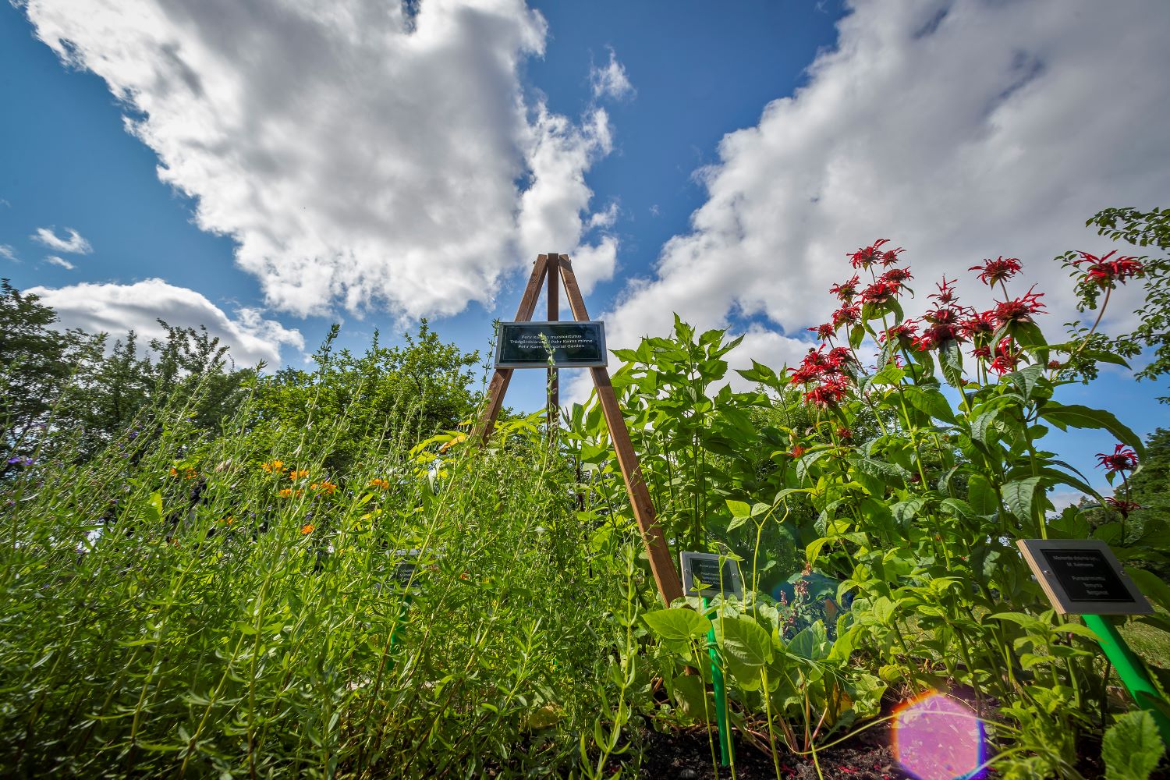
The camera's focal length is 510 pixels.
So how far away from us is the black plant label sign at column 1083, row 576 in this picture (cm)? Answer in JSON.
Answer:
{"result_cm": 43.1}
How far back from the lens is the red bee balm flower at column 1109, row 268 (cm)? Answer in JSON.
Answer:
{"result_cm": 55.4}
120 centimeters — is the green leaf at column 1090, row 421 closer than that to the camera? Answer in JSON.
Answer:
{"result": true}
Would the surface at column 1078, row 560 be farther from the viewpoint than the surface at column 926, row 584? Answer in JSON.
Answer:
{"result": false}
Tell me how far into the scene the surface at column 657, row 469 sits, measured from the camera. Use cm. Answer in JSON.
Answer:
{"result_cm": 80.7}
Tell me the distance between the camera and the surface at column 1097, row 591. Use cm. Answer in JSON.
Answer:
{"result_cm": 42.7}
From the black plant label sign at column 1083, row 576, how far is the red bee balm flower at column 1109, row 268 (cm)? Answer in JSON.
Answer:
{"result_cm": 35.0}
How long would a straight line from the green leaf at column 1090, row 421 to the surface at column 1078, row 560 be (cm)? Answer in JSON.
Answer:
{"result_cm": 14.8}
